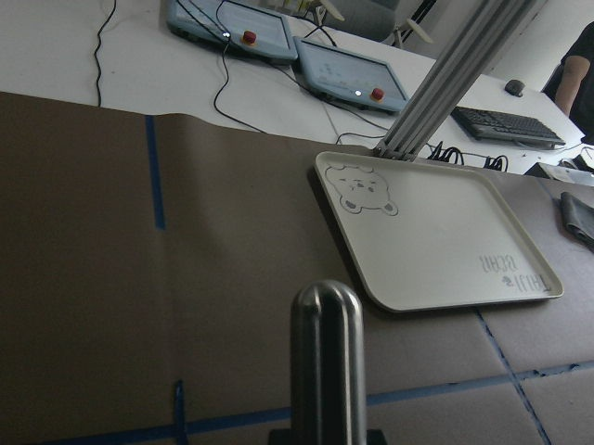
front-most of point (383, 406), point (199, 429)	Point (199, 429).
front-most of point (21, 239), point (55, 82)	Point (21, 239).
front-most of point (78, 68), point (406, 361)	Point (406, 361).
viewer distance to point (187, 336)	39 cm.
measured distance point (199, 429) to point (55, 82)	61 cm.
